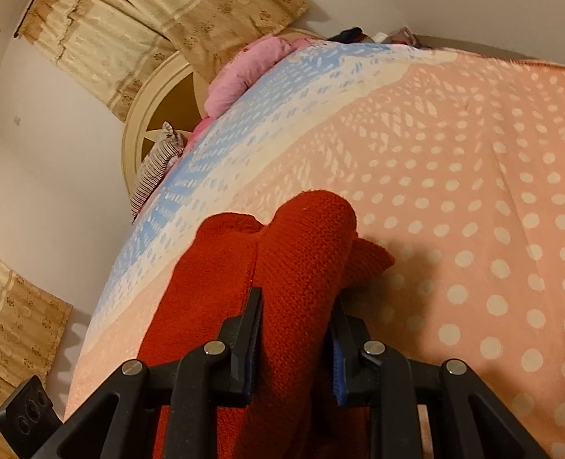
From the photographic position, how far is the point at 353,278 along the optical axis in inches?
4.73

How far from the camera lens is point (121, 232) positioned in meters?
2.434

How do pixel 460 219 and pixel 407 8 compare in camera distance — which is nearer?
pixel 460 219

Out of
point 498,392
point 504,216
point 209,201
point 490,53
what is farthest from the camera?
point 490,53

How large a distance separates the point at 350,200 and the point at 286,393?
0.575ft

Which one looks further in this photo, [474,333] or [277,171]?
[277,171]

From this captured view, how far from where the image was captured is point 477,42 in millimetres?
927

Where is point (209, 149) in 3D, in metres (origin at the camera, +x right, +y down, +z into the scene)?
(-0.258, -0.279, 0.919)

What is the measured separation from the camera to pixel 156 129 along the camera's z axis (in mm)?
1818

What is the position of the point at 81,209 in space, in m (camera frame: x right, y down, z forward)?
(-2.014, -0.187, 2.226)

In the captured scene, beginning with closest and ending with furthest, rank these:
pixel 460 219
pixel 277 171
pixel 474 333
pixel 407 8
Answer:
pixel 474 333 < pixel 460 219 < pixel 277 171 < pixel 407 8

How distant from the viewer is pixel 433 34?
1.246m

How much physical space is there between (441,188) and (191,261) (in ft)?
0.708

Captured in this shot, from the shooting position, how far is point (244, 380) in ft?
0.231

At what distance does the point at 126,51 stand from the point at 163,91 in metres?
0.459

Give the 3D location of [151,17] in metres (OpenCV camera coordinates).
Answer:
(-0.888, -1.398, 1.274)

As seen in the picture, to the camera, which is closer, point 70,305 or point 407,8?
point 407,8

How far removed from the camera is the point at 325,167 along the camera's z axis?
287 mm

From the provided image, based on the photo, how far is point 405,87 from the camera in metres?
0.288

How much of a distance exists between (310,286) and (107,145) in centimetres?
242.3

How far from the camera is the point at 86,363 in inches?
28.80

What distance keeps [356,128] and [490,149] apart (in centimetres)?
16.8

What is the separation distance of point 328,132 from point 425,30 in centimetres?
175.0
